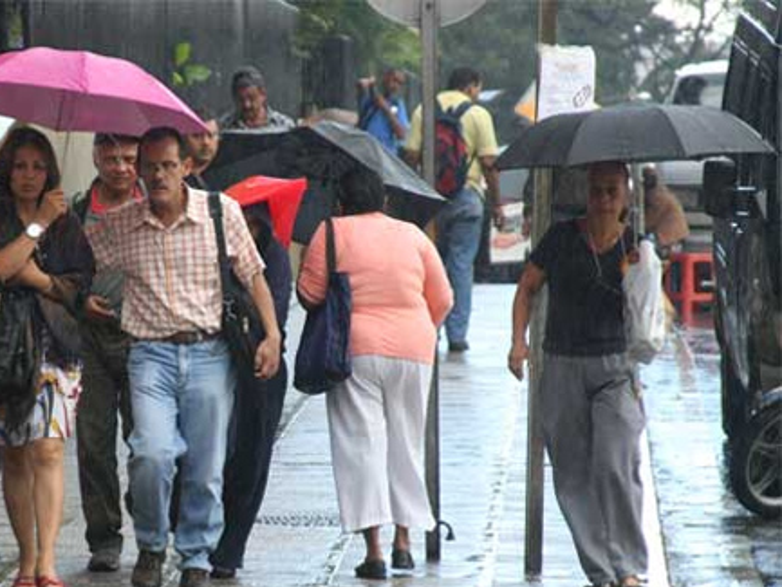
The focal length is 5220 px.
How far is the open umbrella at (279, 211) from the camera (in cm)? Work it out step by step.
Opposite edges: (223, 191), (306, 191)
Actual size ≈ 31.4 cm
Size in pixels = 306 − 223 = 83 px
Distance = focal length × actual size / size in pixels = 5220 × 31.4 / 83 = 1974.8 cm
